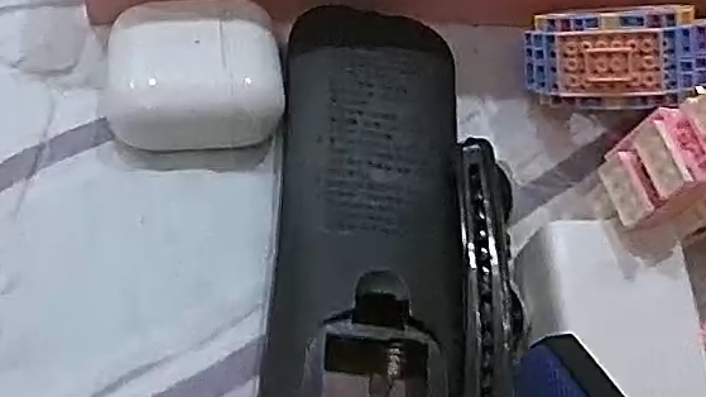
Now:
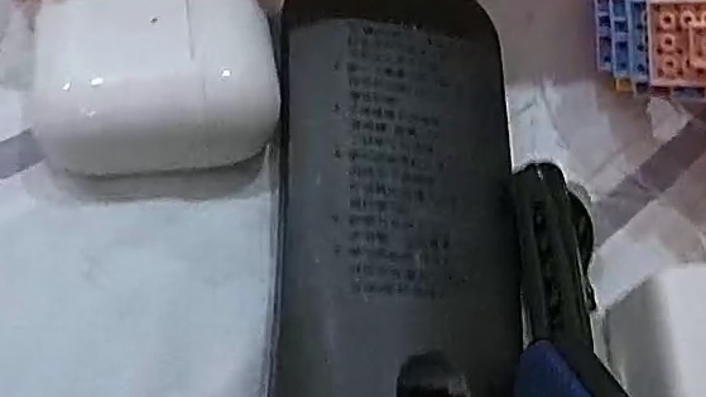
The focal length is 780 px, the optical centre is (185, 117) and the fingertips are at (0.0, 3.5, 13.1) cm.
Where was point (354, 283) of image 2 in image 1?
[328, 224]
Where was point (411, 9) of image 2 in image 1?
[382, 40]
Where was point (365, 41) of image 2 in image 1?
[346, 62]
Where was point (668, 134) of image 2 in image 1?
[584, 141]
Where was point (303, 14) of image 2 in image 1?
[304, 44]
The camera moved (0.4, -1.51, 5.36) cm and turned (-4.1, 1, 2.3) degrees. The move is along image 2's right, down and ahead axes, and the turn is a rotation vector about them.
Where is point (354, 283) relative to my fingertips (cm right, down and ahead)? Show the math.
In image 1: (328, 224)
Lens distortion: small
Corrected for the turn = (328, 224) rotated by (4.1, -1, -2.3) degrees = (316, 162)
Disparity in y = 162 - 283 = -121 px
Pixels from centre = 162 - 117 = 45 px
Depth = (focal length * move down - pixels from centre * move ahead) / disparity = (780 * (-1.51) - 45 * 5.36) / (-121) = (-1177.8 - 241.2) / (-121) = -1419 / (-121) = 11.7 cm
Right of the camera = (x - centre x) * depth / focal length = (354 - 185) * 11.7 / 780 = 2.5 cm
Down from the camera = (y - centre y) * depth / focal length = (283 - 117) * 11.7 / 780 = 2.5 cm
From the fingertips = (right, down, depth) - fingertips = (2.5, 2.5, 11.7) - (0.0, 3.5, 13.1) = (2.5, -1.0, -1.4) cm
Is that point where the fingertips would close? maybe
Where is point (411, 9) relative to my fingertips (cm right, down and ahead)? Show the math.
In image 1: (382, 40)
Lens distortion: small
Corrected for the turn = (382, 40) rotated by (4.1, -1, -2.3) degrees = (365, -24)
Disparity in x = 365 - 411 = -46 px
Pixels from centre = 365 - 185 = 180 px
Depth = (focal length * move right - pixels from centre * move ahead) / disparity = (780 * 0.4 - 180 * 5.36) / (-46) = (312 - 964.8) / (-46) = -652.8 / (-46) = 14.2 cm
Right of the camera ~ 4.3 cm
Down from the camera ~ -2.0 cm
From the fingertips = (right, down, depth) - fingertips = (4.3, -2.0, 14.2) - (0.0, 3.5, 13.1) = (4.3, -5.5, 1.1) cm
Is that point where the fingertips would close? no
